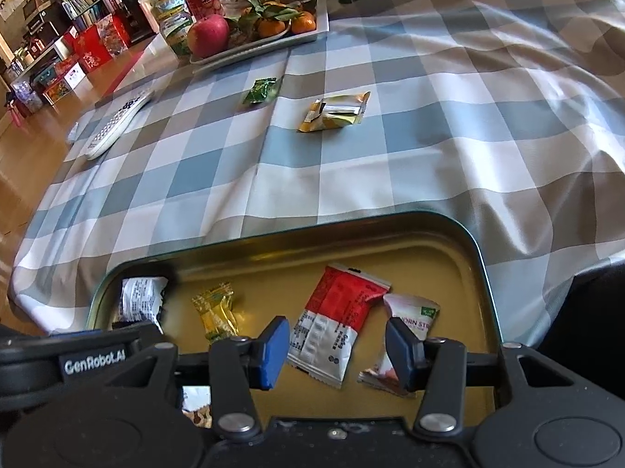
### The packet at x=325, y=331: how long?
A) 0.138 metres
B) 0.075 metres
B) 0.075 metres

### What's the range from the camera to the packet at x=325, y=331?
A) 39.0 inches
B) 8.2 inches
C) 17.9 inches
B) 8.2 inches

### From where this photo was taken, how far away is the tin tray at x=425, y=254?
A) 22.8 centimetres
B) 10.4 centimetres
A) 22.8 centimetres

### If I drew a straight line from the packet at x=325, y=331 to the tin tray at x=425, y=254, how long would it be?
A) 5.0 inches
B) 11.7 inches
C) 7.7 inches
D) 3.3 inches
D) 3.3 inches

